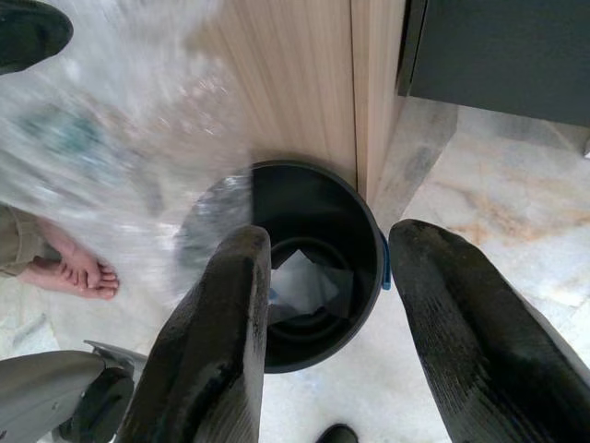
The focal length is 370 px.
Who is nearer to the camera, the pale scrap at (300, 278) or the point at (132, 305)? The pale scrap at (300, 278)
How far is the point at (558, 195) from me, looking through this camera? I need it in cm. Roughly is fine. Approximately 72 centimeters
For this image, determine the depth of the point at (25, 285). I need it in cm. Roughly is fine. Approximately 91 centimeters
